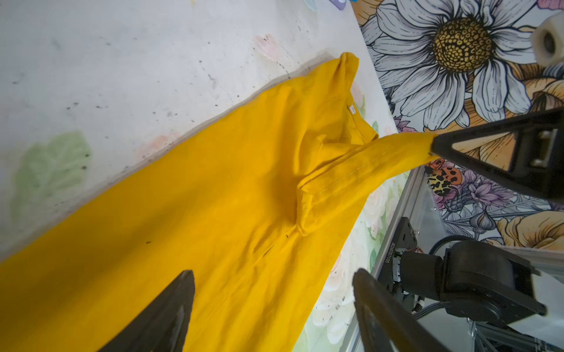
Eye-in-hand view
Q: Left or right: where is the yellow cloth near 243,209 relative to the jaws?
A: left
Q: Quick check: fingertips to the yellow cloth near 243,209, along the approach axis, how far in cm?
A: 8.9 cm
